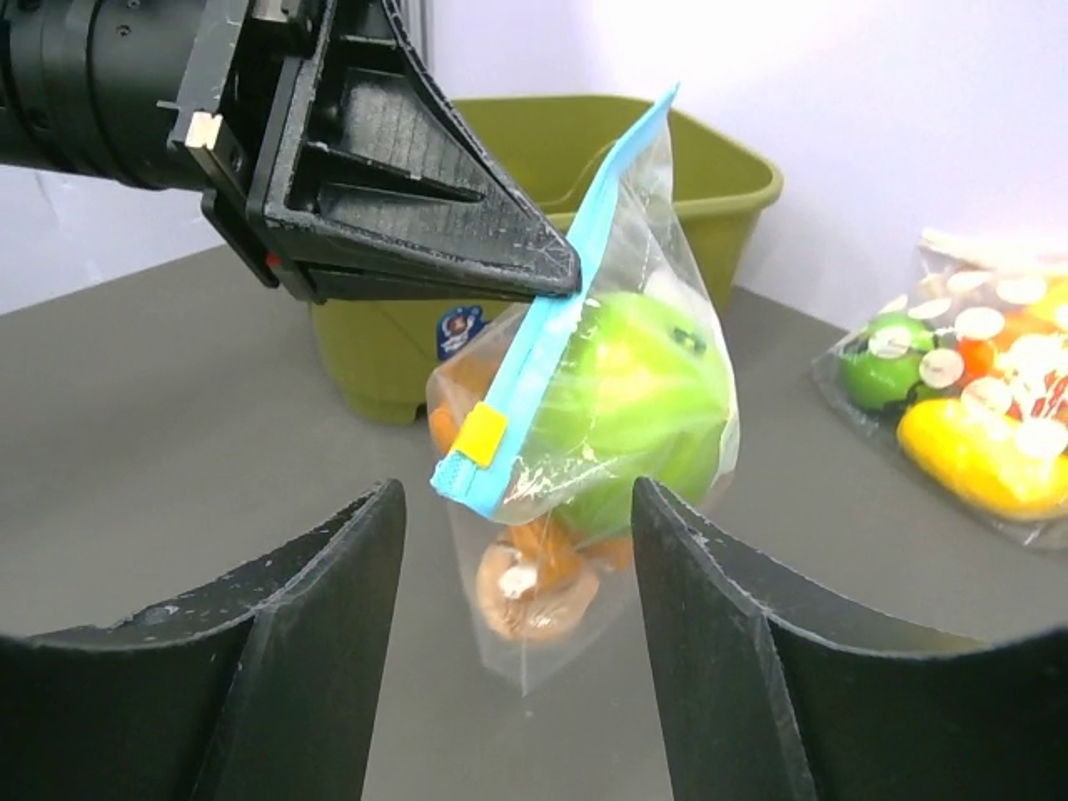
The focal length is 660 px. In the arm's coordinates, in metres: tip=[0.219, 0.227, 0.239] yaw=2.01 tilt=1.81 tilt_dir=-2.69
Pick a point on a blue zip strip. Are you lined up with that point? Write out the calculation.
Blue zip strip: pixel (551, 349)
Going straight down, the gripper lands at: (516, 508)
Gap right in the picture ≈ 0.008 m
Gap up in the picture ≈ 0.038 m
Picture right, in the arm's axes = (cos(yaw), sin(yaw)) = (cos(2.01), sin(2.01)) = (-0.425, 0.905)
Picture up, in the arm's axes = (-sin(yaw), cos(yaw)) = (-0.905, -0.425)
Move = gap right * picture right + gap up * picture up = 0.008 * (-0.425, 0.905) + 0.038 * (-0.905, -0.425) = (-0.038, -0.009) m
Goal = tip + move = (0.219, 0.227) + (-0.038, -0.009) = (0.181, 0.218) m
Length of the move = sqrt((-0.038)^2 + (-0.009)^2) = 0.039 m
Lined up (within 0.02 m)? 0.039 >= 0.02, so no
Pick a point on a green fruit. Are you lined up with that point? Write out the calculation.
Green fruit: pixel (648, 394)
Going straight down, the gripper lands at: (516, 508)
Gap right in the picture ≈ 0.035 m
Gap up in the picture ≈ 0.038 m
Picture right, in the arm's axes = (cos(yaw), sin(yaw)) = (cos(2.01), sin(2.01)) = (-0.425, 0.905)
Picture up, in the arm's axes = (-sin(yaw), cos(yaw)) = (-0.905, -0.425)
Move = gap right * picture right + gap up * picture up = 0.035 * (-0.425, 0.905) + 0.038 * (-0.905, -0.425) = (-0.049, 0.016) m
Goal = tip + move = (0.219, 0.227) + (-0.049, 0.016) = (0.170, 0.243) m
Length of the move = sqrt((-0.049)^2 + 0.016^2) = 0.052 m
Lined up (within 0.02 m)? 0.052 >= 0.02, so no
